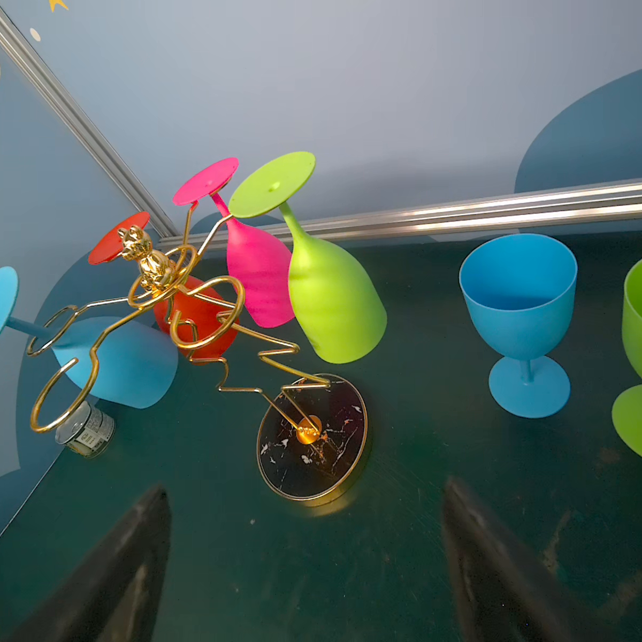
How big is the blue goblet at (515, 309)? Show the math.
Physical size ≈ 18.1 cm
Edge pixels: (510, 412), (520, 234)
Size in the image = √((520 - 510)² + (412 - 234)²) = 178 px
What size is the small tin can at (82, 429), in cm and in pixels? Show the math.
Physical size ≈ 8.3 cm
Edge pixels: (68, 419), (106, 445)
Size in the image = √((106 - 68)² + (445 - 419)²) = 46 px
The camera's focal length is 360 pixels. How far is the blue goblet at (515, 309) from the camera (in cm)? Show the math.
Distance from the camera = focal length · physical size / size in the image = 360 · 18.1 / 178 = 36.6 cm
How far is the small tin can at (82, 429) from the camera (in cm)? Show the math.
Distance from the camera = focal length · physical size / size in the image = 360 · 8.3 / 46 = 65.0 cm
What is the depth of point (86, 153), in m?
0.802
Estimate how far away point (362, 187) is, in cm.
60.2
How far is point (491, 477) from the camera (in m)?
0.355
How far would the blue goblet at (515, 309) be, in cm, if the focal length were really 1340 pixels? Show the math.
Distance from the camera = focal length · physical size / size in the image = 1340 · 18.1 / 178 = 136.3 cm
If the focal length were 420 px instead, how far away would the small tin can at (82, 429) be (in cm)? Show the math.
Distance from the camera = focal length · physical size / size in the image = 420 · 8.3 / 46 = 75.8 cm
